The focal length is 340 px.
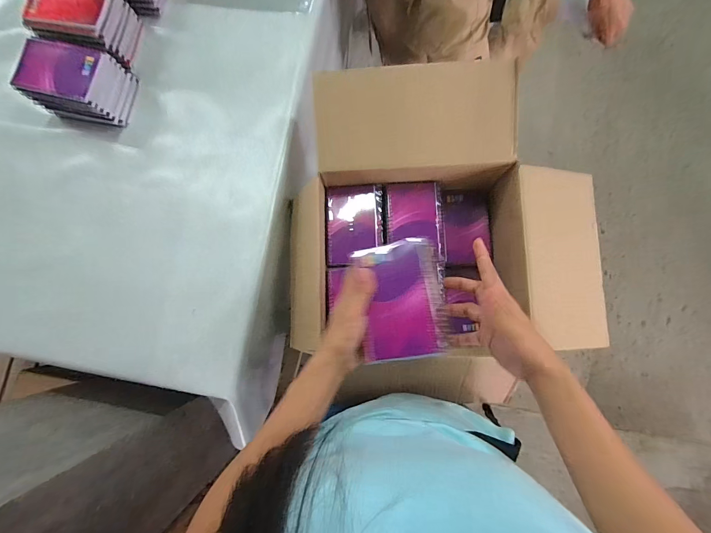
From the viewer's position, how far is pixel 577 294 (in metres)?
0.51

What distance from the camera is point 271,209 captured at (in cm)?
57.8

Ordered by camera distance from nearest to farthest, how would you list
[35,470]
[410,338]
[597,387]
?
[410,338] → [35,470] → [597,387]

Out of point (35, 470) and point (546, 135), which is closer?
point (35, 470)

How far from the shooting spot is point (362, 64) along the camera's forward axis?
3.658 ft

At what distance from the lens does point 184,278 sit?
56.3cm

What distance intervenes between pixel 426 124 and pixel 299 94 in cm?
24.2

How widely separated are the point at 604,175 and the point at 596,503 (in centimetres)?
158.7

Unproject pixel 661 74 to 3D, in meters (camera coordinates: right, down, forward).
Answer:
(1.546, -0.974, 1.749)

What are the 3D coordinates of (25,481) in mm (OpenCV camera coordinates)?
(-439, 285, 451)

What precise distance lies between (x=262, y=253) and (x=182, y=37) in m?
0.45

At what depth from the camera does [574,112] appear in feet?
5.61

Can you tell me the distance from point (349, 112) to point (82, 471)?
687mm

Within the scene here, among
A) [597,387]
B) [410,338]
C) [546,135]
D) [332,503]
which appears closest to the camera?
[332,503]

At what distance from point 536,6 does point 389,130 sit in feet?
2.15

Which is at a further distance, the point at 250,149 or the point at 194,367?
the point at 250,149

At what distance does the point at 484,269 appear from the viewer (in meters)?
0.40

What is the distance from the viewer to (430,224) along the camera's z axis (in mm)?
571

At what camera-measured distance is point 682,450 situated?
4.925 feet

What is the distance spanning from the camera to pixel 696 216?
1.56 metres

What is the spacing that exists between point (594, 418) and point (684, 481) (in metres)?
1.86

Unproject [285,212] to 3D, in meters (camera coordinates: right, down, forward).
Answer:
(-0.129, -0.099, 0.629)
